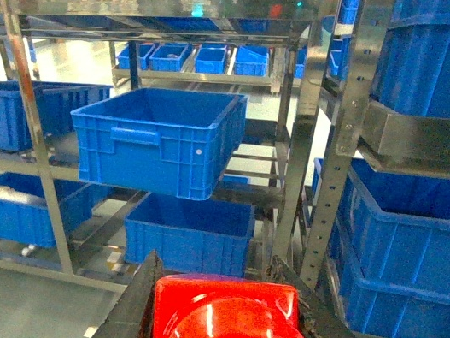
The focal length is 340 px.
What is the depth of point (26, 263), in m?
1.194
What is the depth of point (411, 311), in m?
0.789
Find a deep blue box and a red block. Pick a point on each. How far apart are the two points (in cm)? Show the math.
Deep blue box: pixel (7, 220), depth: about 126.7 cm
Red block: pixel (225, 329), depth: about 6.4 cm
Gap across the image: about 65.9 cm
Depth gap = 126.7 - 6.4 = 120.3 cm
Total distance = sqrt(gap across the image^2 + depth gap^2) = sqrt(65.9^2 + 120.3^2) = 137.2 cm
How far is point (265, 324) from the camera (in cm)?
6.3
